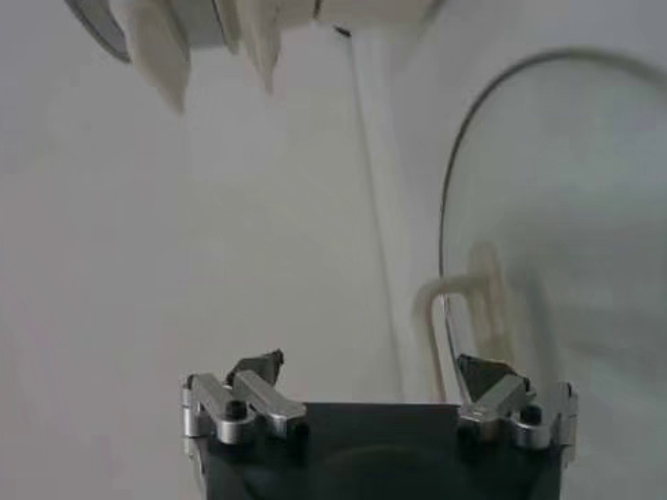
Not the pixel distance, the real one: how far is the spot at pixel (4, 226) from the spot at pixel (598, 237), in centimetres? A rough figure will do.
67 centimetres.
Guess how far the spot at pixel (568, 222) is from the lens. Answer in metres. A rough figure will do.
0.21 metres.
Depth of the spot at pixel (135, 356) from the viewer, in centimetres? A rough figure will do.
60 centimetres.
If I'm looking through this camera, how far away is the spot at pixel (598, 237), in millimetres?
190 millimetres.
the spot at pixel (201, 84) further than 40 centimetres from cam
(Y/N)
Y.
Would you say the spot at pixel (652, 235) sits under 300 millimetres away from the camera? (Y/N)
Y.
